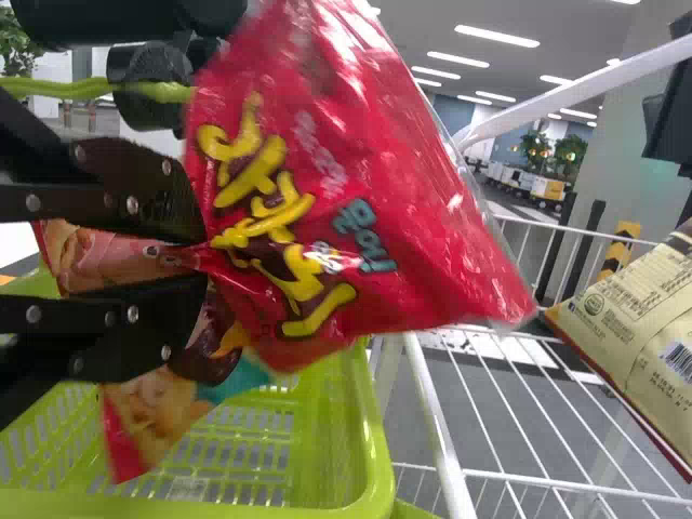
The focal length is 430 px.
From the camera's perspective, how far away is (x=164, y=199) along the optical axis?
13.3 centimetres

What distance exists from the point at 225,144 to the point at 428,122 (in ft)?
0.238

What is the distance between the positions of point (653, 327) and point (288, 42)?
1.007ft

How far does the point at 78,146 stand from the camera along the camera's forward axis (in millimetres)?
104

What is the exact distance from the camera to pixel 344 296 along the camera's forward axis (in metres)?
0.142

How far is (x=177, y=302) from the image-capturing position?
136mm

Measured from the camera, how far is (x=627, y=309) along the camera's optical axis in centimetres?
32.0

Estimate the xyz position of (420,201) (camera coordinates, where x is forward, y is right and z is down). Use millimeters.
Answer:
(152, 25, -20)

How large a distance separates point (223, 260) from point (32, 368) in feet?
0.196

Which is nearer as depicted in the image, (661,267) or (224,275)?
(224,275)

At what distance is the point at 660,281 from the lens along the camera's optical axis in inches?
12.30

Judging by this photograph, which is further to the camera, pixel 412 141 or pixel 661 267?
pixel 661 267

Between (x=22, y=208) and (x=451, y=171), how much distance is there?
12.6 centimetres

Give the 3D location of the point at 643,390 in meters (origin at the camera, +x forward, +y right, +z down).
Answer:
(0.297, 0.206, 0.094)

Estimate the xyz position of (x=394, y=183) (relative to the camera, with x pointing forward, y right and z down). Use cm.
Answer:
(14.9, 1.5, -2.6)

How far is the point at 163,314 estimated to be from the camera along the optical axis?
13.1 cm

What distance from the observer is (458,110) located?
562.1 centimetres

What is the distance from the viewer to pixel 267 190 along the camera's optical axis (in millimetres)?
142

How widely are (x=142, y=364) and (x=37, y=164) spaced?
0.199 feet

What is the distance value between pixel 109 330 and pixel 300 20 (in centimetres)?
12.1

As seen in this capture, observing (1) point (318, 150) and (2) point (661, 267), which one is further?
(2) point (661, 267)
